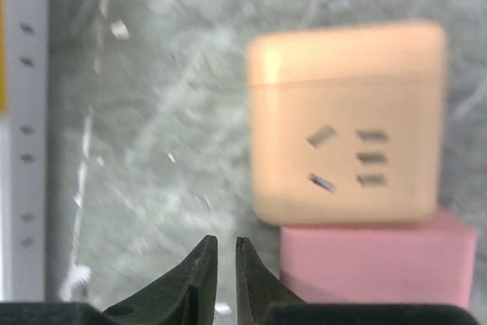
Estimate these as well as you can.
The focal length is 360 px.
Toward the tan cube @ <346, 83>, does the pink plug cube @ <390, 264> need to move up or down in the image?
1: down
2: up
2: up
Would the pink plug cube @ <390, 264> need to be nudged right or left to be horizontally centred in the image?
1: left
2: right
1: left
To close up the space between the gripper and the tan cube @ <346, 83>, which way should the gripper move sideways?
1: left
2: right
2: right
